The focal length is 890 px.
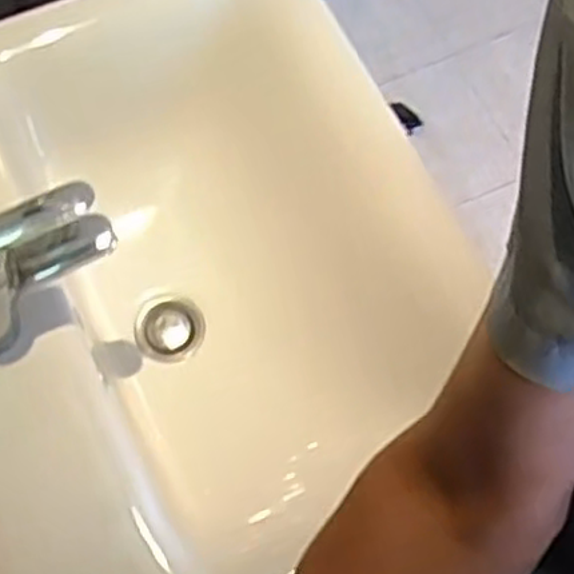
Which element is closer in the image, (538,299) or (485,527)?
(538,299)

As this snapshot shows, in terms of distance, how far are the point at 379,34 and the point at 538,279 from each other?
156.8cm

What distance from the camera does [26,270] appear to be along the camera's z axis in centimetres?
62.3

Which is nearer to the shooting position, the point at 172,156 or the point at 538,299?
the point at 538,299

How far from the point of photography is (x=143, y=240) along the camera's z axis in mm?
838

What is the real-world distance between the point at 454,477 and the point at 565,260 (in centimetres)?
12.6

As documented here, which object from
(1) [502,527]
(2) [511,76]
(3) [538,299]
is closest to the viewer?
(3) [538,299]

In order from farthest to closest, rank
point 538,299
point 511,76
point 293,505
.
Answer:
point 511,76
point 293,505
point 538,299

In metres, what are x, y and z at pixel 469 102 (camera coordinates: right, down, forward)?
(0.347, -0.350, 1.745)

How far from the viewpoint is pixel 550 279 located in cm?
30.4

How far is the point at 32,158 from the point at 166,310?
0.581 feet

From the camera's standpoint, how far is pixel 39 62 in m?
0.796

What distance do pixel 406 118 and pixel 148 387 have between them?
1098mm

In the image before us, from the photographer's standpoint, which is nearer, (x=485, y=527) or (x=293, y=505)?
(x=485, y=527)

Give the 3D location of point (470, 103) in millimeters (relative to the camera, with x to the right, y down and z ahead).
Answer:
(350, -347, 1744)

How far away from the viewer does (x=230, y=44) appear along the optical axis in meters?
0.834

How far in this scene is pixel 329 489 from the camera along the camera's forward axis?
0.677m

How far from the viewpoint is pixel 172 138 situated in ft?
2.752

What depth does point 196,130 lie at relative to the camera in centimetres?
84.6

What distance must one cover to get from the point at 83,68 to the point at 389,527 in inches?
21.45

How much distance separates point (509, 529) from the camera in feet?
1.239

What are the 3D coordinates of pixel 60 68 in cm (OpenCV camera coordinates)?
(-19.8, -19.0, 79.5)

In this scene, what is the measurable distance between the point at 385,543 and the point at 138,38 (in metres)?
0.557
